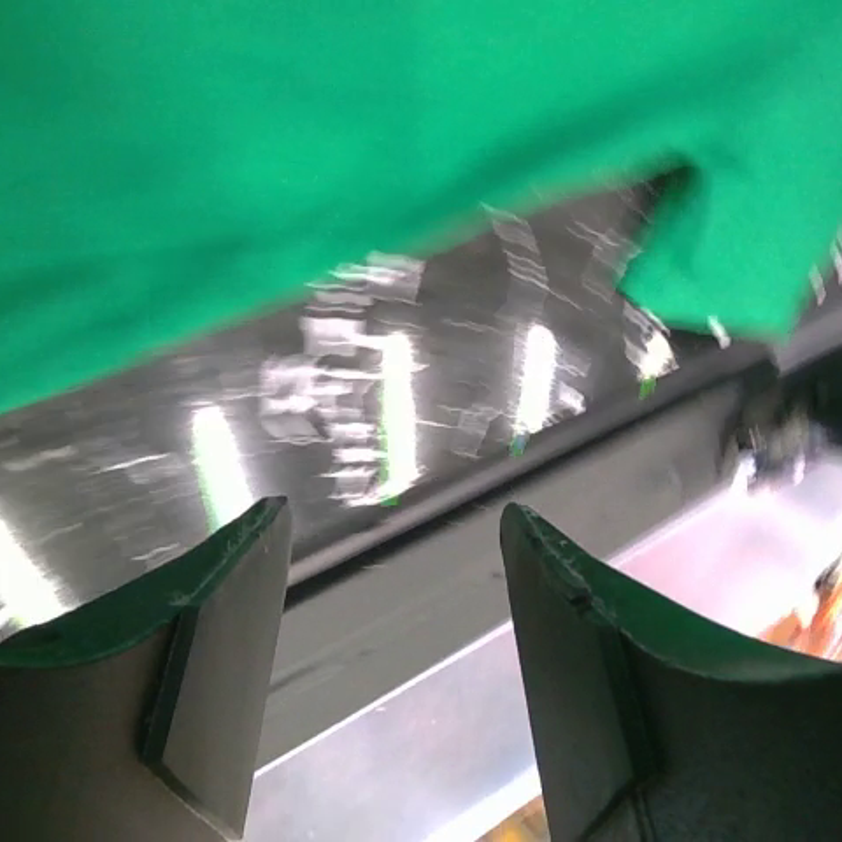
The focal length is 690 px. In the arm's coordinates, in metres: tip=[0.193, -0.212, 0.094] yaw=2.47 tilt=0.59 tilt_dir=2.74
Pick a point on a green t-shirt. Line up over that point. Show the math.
Green t-shirt: at (83, 183)
Where the gripper would land: (243, 331)
Gap right in the image ≈ -0.032 m
Gap up in the image ≈ 0.053 m
Image right, in the arm's axes = (cos(yaw), sin(yaw)) = (cos(2.47), sin(2.47)) = (-0.783, 0.622)
Image up, in the arm's axes = (-sin(yaw), cos(yaw)) = (-0.622, -0.783)
Move = gap right × image right + gap up × image up = -0.032 × (-0.783, 0.622) + 0.053 × (-0.622, -0.783) = (-0.008, -0.061) m
Goal = tip + move = (0.193, -0.212) + (-0.008, -0.061) = (0.185, -0.273) m
Distance to move = √((-0.008)² + (-0.061)²) = 0.062 m
Lined up before moving (within 0.02 m)? 0.062 ≥ 0.02, so no
